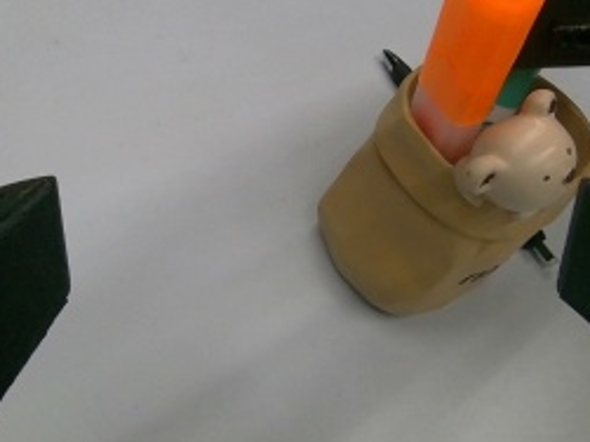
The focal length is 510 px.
> gripper aperture needed for the cream bear-head charm located at [515, 172] in cm?
about 3.1 cm
> Compute the norm of the vector from the cream bear-head charm located at [515, 172] to the orange highlighter located at [492, 5]. [cm]
about 4.2 cm
> Looking at this photo, what's the depth of the cream bear-head charm located at [515, 172] in cm?
about 13.2 cm
